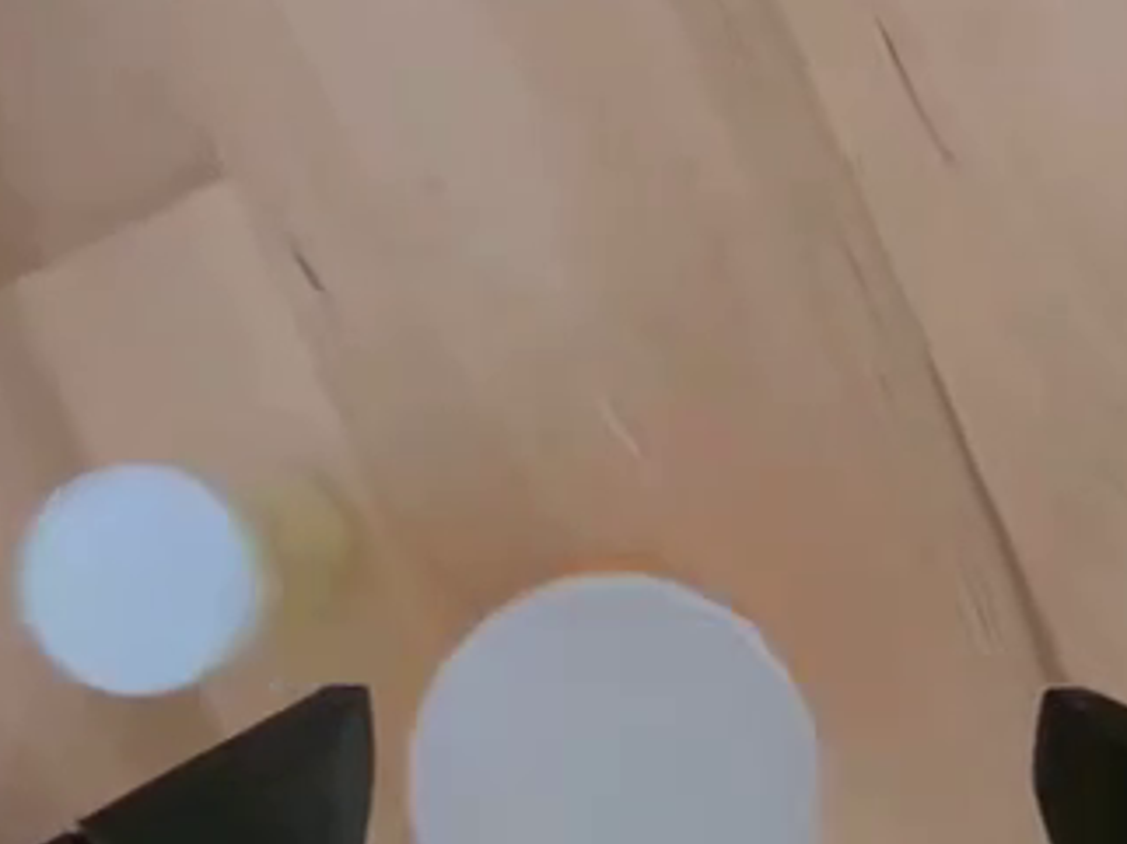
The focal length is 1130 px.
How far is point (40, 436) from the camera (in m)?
0.187
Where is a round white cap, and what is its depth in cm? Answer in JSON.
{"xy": [614, 723], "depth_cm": 12.4}
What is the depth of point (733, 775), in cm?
12.4
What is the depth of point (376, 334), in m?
0.186
